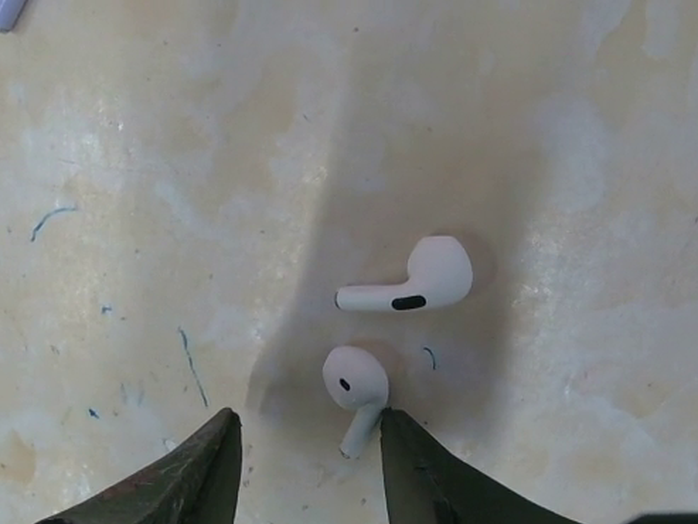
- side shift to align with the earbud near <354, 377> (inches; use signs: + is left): -0.4
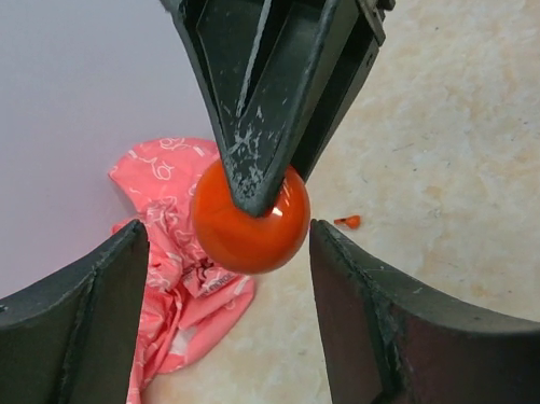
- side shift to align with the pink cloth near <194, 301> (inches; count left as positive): 1.7
